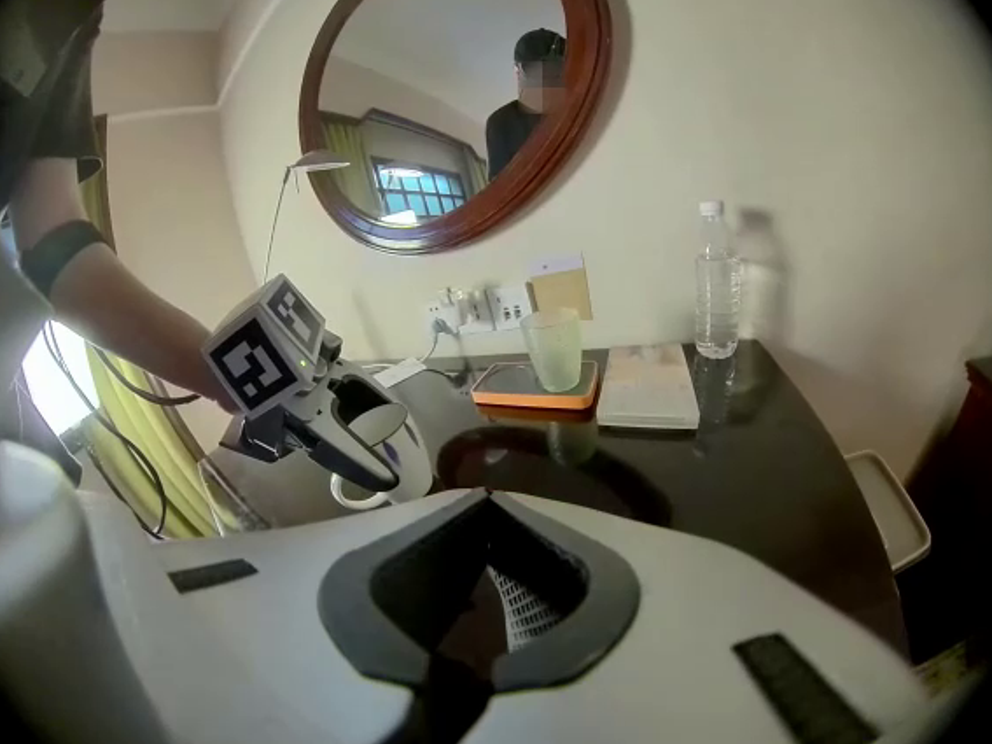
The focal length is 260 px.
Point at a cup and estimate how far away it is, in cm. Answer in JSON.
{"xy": [551, 336], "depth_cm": 31.1}
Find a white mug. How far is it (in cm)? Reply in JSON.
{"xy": [405, 449], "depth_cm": 23.3}
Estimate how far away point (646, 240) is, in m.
0.366
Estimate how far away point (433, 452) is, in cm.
33.1
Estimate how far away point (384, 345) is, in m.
0.756
